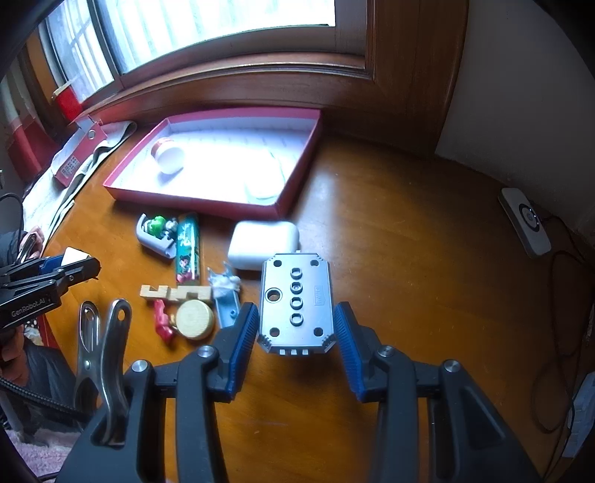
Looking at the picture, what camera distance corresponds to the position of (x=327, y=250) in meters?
0.188

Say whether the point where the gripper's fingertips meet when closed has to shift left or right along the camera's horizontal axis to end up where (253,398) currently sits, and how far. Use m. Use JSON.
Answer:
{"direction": "left", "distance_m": 0.033}

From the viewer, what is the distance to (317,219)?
20.5cm

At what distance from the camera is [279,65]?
216mm

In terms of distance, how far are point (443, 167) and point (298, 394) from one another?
287mm

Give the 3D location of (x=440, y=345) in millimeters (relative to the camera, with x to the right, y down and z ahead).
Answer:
(109, 74, 139)

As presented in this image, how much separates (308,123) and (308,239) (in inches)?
6.77

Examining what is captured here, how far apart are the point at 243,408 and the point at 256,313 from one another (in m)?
0.080

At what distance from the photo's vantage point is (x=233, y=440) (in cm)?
11.6

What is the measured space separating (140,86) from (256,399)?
2.058ft

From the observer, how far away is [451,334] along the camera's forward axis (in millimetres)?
142

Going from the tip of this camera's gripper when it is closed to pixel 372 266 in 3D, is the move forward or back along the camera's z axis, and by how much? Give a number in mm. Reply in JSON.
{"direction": "forward", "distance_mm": 48}

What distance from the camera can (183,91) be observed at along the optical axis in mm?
279

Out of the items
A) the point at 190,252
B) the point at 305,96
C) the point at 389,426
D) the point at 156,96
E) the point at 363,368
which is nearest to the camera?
the point at 389,426

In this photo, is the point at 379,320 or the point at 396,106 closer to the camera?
the point at 379,320

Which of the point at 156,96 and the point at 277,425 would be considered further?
the point at 156,96

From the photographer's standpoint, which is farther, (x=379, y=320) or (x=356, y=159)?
(x=356, y=159)

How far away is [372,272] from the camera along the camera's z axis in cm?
17.5

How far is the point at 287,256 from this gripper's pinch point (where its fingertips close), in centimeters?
3.6

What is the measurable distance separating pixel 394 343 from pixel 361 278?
57mm

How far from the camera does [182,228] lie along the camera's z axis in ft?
0.650

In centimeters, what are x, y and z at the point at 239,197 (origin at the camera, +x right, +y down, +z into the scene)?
(-6.0, -5.3, 22.2)

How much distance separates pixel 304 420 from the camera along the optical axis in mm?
123

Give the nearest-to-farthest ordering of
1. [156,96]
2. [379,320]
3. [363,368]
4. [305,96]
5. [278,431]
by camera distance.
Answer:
1. [363,368]
2. [278,431]
3. [379,320]
4. [305,96]
5. [156,96]

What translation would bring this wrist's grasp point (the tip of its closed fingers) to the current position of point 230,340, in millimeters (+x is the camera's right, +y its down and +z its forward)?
(-29, 1, -43)

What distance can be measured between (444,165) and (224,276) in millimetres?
281

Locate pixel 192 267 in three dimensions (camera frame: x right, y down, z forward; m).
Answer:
(-0.088, 0.015, 0.177)
